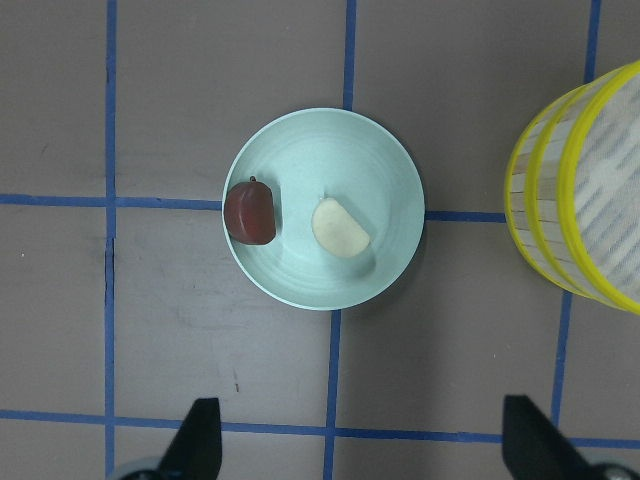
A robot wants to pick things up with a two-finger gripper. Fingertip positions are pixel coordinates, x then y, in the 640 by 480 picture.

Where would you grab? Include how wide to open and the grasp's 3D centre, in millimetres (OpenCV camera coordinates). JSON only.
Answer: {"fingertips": [[209, 224], [291, 215]], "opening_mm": 83, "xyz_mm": [-74, -19, 466]}

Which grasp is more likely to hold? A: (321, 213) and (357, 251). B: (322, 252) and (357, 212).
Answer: B

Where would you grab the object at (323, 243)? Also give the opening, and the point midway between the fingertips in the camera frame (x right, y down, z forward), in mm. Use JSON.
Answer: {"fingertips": [[313, 250], [358, 208]], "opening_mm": 63, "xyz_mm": [12, -10, 475]}

